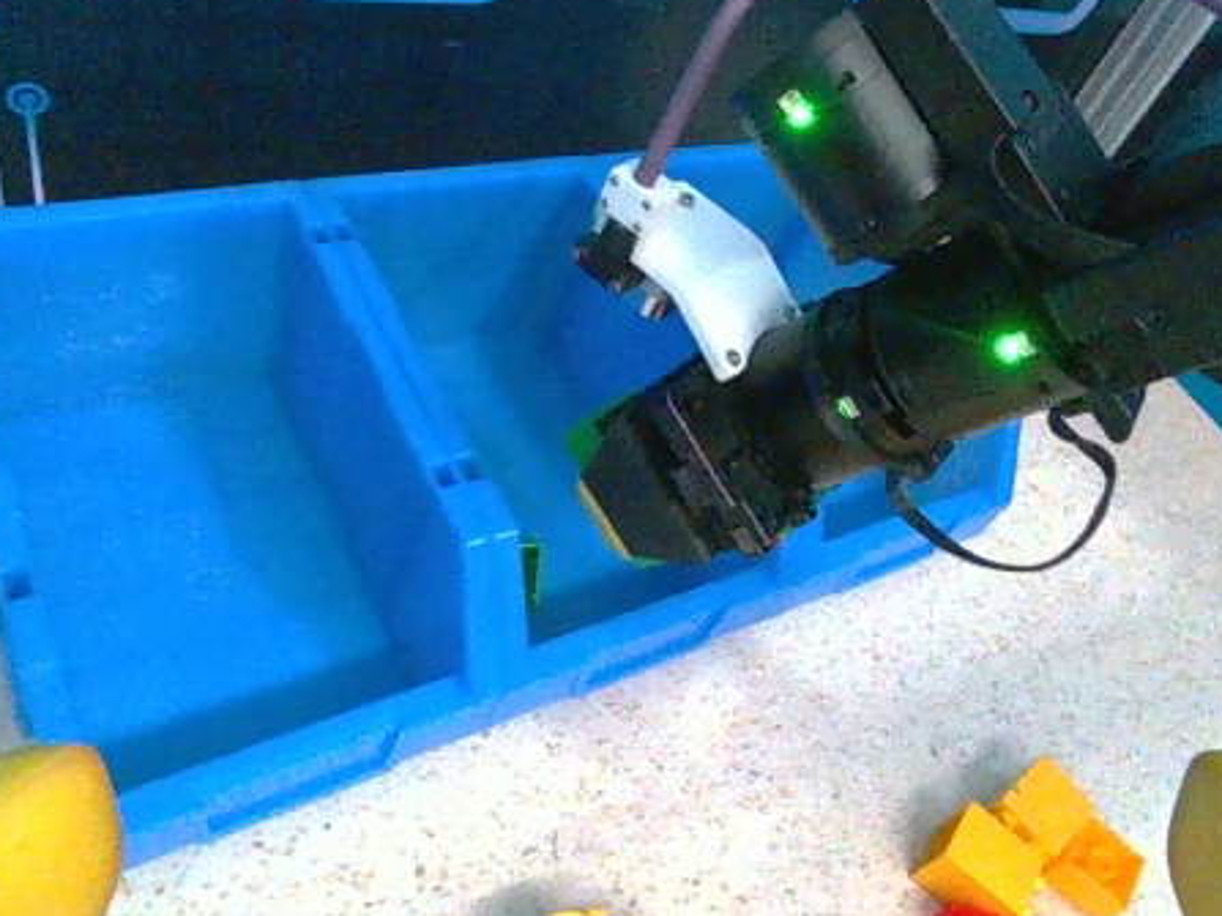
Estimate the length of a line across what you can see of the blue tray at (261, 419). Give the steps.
Actual size ≈ 24.5 cm
Edges: (299, 184), (506, 714)
Size in pixels = √((506 - 299)² + (714 - 184)²) = 569 px
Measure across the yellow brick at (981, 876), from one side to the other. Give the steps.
Actual size ≈ 3.7 cm
Edges: (966, 904), (1010, 828)
Size in pixels = √((1010 - 966)² + (904 - 828)²) = 88 px
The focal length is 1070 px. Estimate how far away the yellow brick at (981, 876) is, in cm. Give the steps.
Depth = focal length · actual size / size in pixels = 1070 · 3.7 / 88 = 45.0 cm
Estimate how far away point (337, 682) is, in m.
0.443
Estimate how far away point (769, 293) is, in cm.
36.6
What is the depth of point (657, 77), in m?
0.662
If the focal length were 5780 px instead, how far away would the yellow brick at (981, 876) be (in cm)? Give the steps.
Depth = focal length · actual size / size in pixels = 5780 · 3.7 / 88 = 243.0 cm
